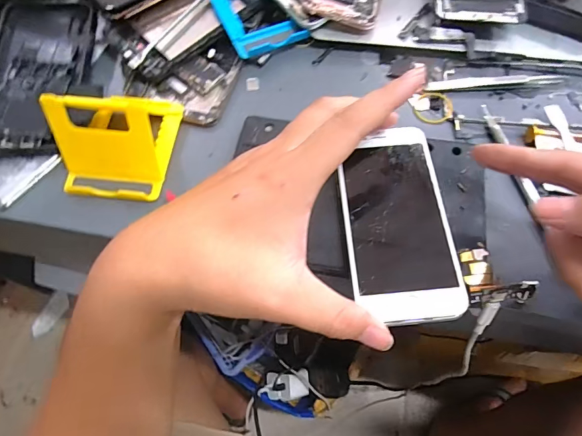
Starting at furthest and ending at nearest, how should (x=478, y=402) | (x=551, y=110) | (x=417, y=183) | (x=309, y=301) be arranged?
(x=478, y=402), (x=551, y=110), (x=417, y=183), (x=309, y=301)

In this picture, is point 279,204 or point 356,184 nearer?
point 279,204

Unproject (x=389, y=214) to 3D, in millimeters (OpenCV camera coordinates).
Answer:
(64, -3, 247)

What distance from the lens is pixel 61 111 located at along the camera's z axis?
0.892 feet

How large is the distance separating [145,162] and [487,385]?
0.859 m

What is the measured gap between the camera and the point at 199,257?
0.645ft

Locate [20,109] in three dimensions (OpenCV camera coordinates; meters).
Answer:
(-0.202, -0.083, 0.310)

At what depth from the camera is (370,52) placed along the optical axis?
336 mm

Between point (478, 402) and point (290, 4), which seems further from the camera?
point (478, 402)

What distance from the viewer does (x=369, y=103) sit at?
207 mm

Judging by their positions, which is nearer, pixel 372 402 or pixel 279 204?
pixel 279 204

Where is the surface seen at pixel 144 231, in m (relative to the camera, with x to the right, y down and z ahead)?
(-0.074, 0.007, 0.208)

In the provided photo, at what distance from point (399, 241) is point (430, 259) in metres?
0.021

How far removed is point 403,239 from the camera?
0.785 feet

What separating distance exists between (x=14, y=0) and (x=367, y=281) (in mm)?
374

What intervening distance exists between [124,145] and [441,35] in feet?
0.881

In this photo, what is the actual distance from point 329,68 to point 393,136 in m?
0.101

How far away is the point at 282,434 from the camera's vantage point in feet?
2.851

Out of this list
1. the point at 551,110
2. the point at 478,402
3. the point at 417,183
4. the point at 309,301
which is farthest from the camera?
the point at 478,402

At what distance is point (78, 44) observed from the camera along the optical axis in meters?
0.336

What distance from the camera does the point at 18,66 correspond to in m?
0.323

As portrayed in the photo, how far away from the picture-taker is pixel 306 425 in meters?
0.881

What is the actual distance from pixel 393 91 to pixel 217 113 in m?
0.163
